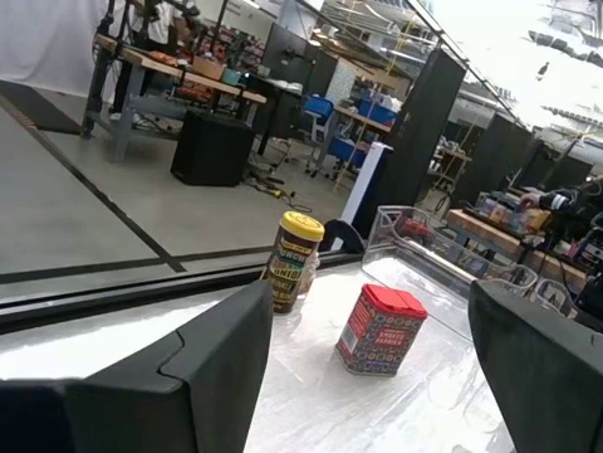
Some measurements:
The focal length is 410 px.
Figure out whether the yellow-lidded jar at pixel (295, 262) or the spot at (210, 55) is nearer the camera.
The yellow-lidded jar at pixel (295, 262)
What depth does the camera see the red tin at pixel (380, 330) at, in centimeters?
39.5 centimeters
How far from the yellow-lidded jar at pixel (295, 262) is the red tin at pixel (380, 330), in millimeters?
114 millimeters
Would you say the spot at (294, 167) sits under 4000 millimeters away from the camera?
No
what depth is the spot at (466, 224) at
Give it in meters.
1.743 meters
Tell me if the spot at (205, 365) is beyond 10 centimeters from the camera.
No
